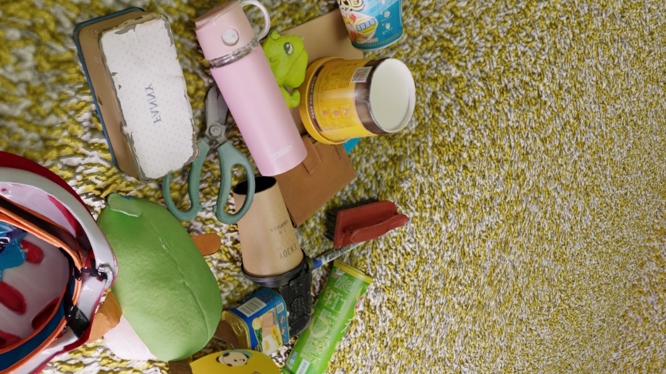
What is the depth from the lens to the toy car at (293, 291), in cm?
90.8
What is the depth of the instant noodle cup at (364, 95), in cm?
76.8
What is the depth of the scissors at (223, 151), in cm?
71.7
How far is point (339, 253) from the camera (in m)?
0.958
